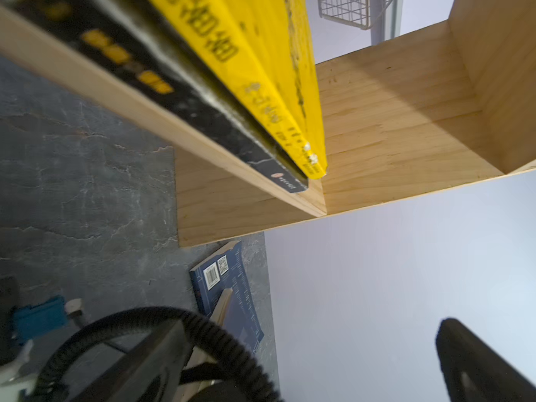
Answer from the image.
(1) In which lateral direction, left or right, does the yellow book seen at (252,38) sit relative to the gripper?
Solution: Left.
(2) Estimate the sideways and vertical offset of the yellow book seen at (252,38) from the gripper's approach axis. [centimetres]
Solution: The in-plane displacement from the gripper axis to the yellow book seen at (252,38) amounts to 1.3 centimetres to the left and 8.9 centimetres up.
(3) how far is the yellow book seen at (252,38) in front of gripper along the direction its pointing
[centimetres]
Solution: Something like 1.2 centimetres.
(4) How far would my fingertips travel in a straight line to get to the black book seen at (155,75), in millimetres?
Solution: The fingertips are 88 millimetres from the black book seen at (155,75).
